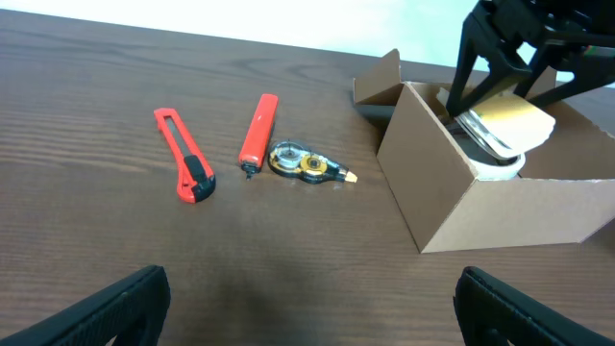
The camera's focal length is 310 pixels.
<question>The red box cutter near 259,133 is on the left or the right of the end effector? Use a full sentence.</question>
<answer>Horizontally, the red box cutter near 259,133 is offset from the gripper to the left.</answer>
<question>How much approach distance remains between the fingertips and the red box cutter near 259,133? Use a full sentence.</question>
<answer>Measured along the approach axis, the fingertips are short of the red box cutter near 259,133 by 0.231 meters.</answer>
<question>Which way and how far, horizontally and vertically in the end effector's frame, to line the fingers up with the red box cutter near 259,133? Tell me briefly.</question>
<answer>Shift 0.051 meters to the left and 0.030 meters down.</answer>
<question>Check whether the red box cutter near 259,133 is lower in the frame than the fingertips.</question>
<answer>No.</answer>
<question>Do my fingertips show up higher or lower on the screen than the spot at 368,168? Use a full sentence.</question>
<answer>In the frame, the fingertips appear lower than the spot at 368,168.</answer>
